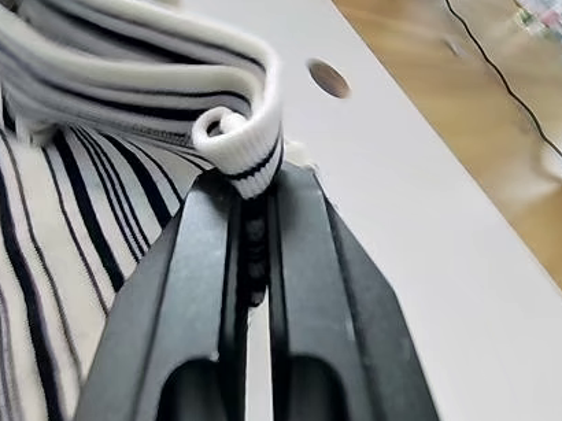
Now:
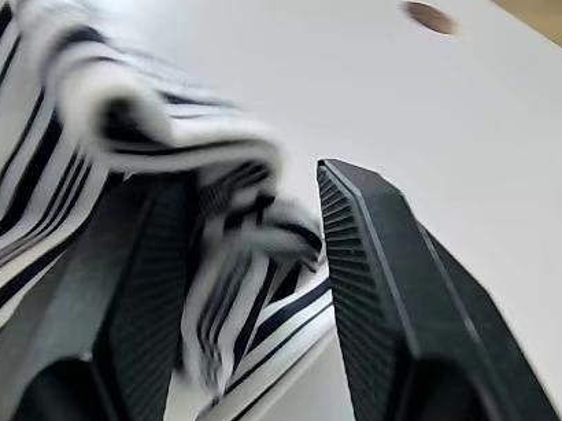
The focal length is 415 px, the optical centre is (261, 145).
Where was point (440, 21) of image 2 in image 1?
[337, 83]
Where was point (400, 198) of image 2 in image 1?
on the gripper
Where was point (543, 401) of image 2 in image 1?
on the gripper
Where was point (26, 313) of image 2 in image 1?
on the gripper
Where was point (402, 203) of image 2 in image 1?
on the gripper
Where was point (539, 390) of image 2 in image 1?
on the gripper
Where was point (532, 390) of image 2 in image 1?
on the gripper
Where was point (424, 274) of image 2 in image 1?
on the gripper
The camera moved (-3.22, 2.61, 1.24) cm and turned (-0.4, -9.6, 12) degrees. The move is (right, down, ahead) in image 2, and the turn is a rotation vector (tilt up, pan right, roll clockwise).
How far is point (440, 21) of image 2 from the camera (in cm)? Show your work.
In image 1: (337, 83)
Lens distortion: small
Corrected for the turn = (337, 83) rotated by (0.4, 9.6, -12) degrees = (396, 55)
Shift in x = 396 - 440 = -44 px
Pixels from centre = 396 - 261 = 135 px
Depth = (focal length · move right - pixels from centre · move ahead) / shift = (415 · (-3.22) - 135 · 1.24) / (-44) = (-1336.3 - 167.4) / (-44) = -1503.7 / (-44) = 34.2 cm
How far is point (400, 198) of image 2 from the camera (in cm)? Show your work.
In image 1: it moves with the camera, so can't triangulate
Estimated depth ≈ 7.4 cm
